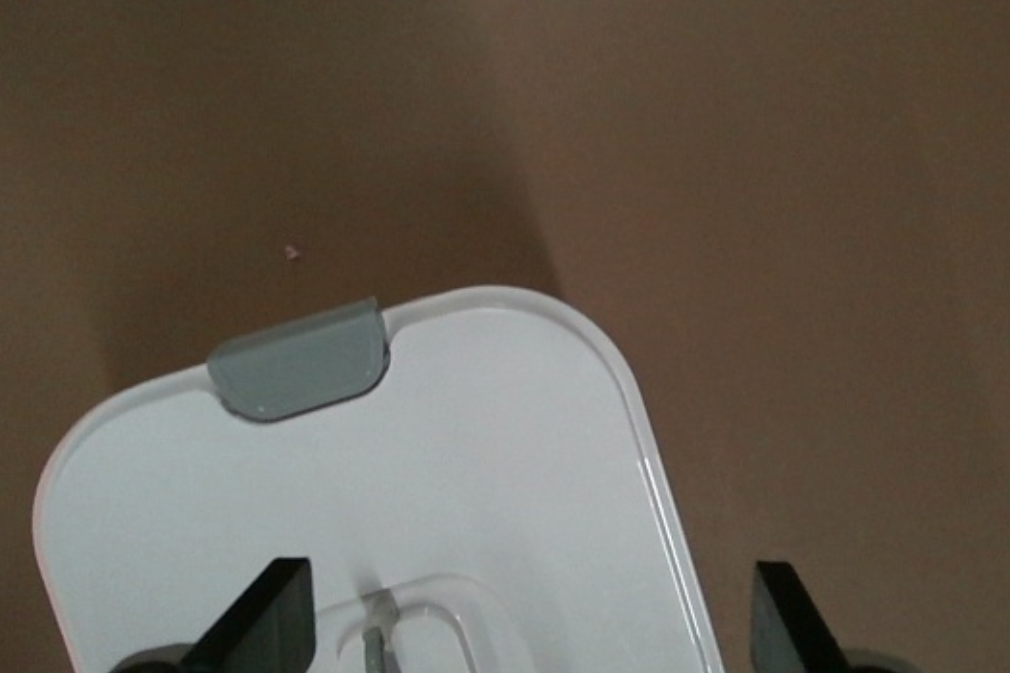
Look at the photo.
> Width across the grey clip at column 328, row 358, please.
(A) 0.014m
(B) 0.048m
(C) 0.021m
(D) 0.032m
(D) 0.032m
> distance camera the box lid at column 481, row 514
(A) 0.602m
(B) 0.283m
(B) 0.283m
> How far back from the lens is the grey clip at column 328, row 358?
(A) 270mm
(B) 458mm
(A) 270mm
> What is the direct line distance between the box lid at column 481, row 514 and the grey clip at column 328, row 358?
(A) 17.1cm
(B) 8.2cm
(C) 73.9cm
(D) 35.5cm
(B) 8.2cm
